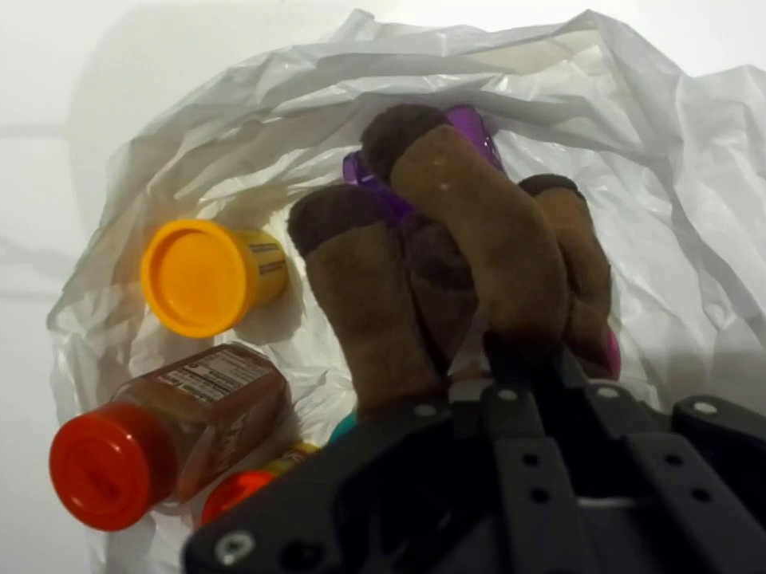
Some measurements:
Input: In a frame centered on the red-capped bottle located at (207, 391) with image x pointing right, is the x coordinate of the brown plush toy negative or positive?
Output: positive
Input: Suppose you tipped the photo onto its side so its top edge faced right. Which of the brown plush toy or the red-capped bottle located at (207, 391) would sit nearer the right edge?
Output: the brown plush toy
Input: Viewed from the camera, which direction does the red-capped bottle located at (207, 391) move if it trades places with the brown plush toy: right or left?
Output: right
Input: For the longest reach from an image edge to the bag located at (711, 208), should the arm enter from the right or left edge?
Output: left
